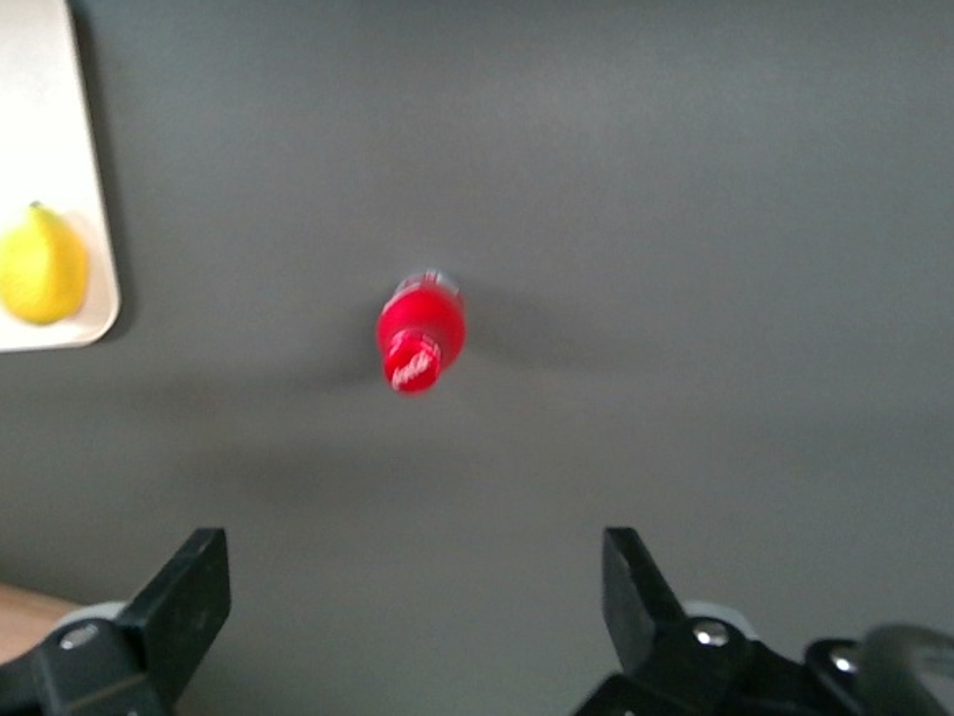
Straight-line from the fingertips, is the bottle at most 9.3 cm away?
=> Nope
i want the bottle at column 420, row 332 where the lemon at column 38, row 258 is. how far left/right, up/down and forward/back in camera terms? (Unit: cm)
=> Left by 25.4 cm, up by 4.7 cm, forward by 7.0 cm
